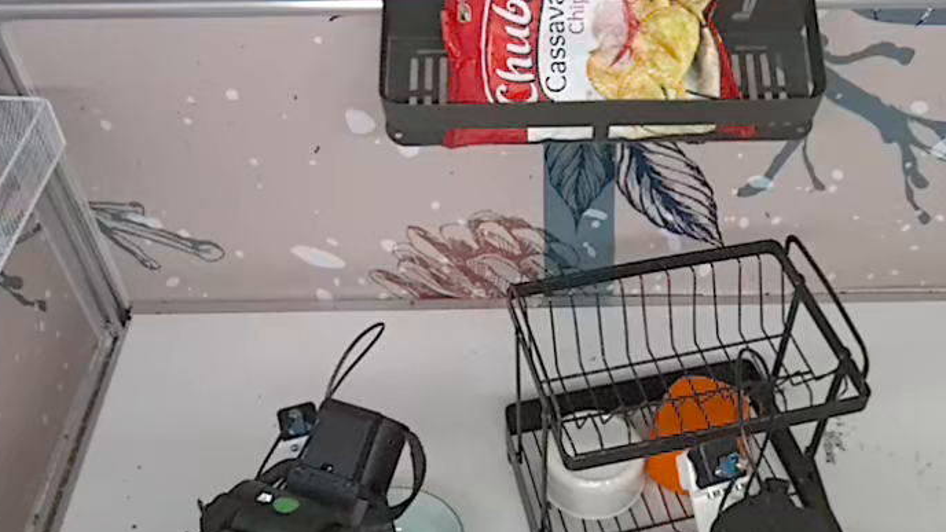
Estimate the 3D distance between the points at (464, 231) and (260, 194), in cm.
24.0
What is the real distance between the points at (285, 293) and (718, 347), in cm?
59.6
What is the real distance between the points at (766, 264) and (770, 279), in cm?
1.5
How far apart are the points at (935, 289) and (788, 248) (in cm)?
44.8
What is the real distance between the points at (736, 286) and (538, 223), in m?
0.346
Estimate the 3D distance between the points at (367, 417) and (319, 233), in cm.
58.3
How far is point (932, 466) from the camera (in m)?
1.081
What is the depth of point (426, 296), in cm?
126.8
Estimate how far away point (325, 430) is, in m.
0.674
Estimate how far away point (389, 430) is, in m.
0.694
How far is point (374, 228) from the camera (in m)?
1.206
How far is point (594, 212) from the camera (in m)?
1.189
